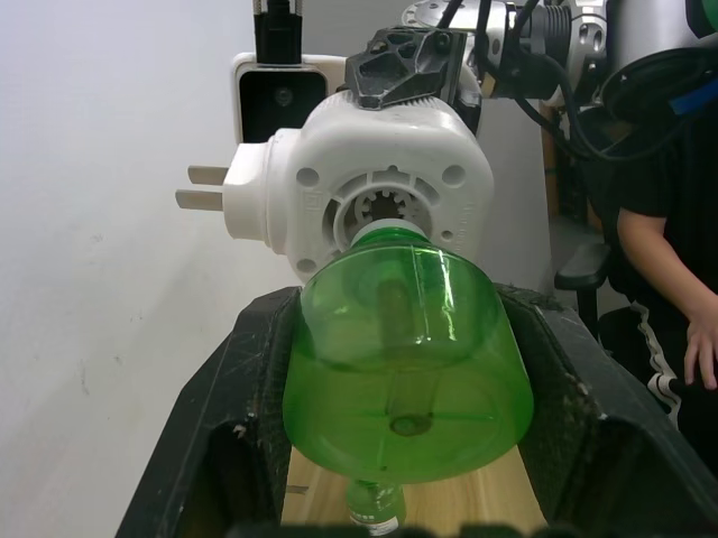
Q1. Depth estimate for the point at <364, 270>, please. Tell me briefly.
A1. About 0.081 m.

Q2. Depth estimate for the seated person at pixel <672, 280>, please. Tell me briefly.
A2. About 0.828 m.

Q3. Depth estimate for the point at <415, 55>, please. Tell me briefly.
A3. About 0.127 m.

